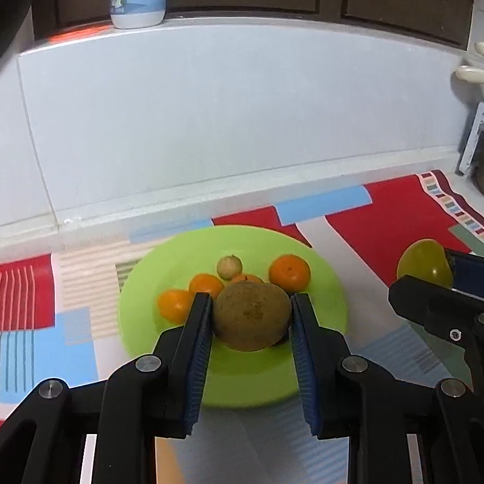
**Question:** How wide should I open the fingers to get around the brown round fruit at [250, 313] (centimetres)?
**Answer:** 2.6

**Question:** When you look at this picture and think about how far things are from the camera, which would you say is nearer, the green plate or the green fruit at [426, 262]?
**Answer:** green fruit

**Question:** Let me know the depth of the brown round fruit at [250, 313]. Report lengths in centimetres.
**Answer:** 10.4

